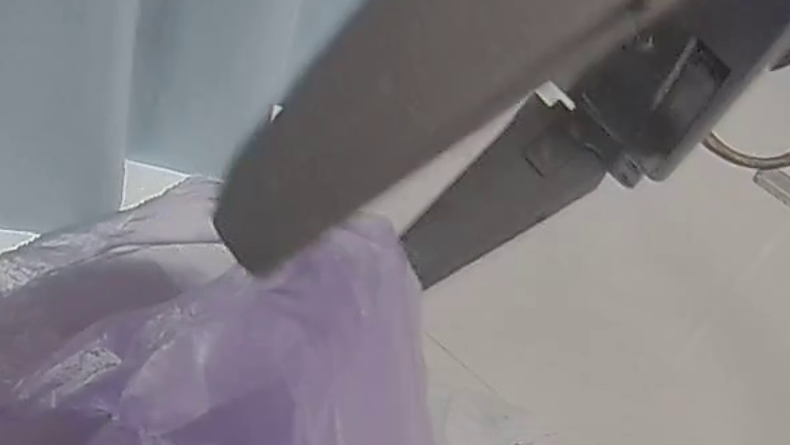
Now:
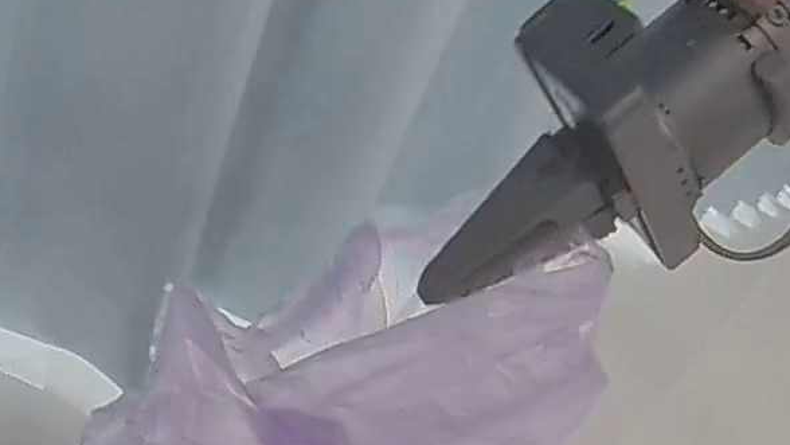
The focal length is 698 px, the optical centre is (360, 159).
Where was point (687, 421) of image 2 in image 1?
[630, 213]
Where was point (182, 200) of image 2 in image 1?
[104, 52]
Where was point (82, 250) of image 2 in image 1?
[20, 124]
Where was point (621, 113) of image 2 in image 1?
moved
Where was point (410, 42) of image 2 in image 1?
out of view
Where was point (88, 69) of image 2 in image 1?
out of view
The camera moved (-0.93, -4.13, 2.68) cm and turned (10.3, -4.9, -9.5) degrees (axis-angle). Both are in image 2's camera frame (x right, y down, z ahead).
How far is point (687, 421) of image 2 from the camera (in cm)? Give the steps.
In image 1: (630, 213)
Lens distortion: too large to triangulate
Depth ≈ 83.1 cm
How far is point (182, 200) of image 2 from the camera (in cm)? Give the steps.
In image 1: (104, 52)
Lens distortion: too large to triangulate
Depth ≈ 46.3 cm
